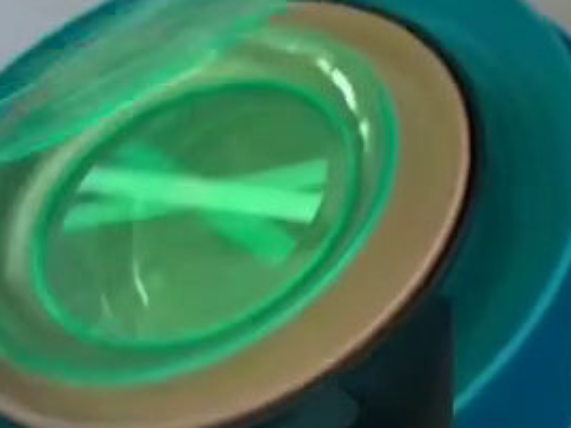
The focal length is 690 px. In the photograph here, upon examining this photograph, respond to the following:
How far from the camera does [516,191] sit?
0.21 m

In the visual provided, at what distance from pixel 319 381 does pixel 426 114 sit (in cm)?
10.0

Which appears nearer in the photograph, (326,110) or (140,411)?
(140,411)

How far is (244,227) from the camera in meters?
0.24

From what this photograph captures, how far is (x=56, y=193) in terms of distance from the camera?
263 millimetres

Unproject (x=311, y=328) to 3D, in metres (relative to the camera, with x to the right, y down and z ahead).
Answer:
(0.008, 0.031, 0.194)

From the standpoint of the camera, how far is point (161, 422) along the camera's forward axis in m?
0.19

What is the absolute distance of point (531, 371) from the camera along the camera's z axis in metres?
0.18

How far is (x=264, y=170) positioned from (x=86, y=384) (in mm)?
90

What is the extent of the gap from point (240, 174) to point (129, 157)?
4.4cm

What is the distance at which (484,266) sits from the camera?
19.7 centimetres

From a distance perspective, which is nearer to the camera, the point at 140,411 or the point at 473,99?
the point at 140,411

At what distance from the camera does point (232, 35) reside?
28.5 centimetres

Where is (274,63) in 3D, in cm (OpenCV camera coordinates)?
(-0.3, -5.8, 27.3)

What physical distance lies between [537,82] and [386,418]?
0.20 meters

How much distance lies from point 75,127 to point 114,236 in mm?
52

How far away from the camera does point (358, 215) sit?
21.7 cm

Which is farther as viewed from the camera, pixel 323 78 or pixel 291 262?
pixel 323 78

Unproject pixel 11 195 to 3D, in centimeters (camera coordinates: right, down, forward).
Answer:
(-9.0, -0.6, 26.2)

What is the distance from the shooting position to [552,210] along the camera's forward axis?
20.1 cm

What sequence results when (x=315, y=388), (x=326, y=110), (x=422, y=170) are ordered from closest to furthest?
(x=315, y=388), (x=422, y=170), (x=326, y=110)

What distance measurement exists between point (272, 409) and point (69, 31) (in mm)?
200

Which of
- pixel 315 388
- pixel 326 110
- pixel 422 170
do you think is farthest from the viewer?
pixel 326 110
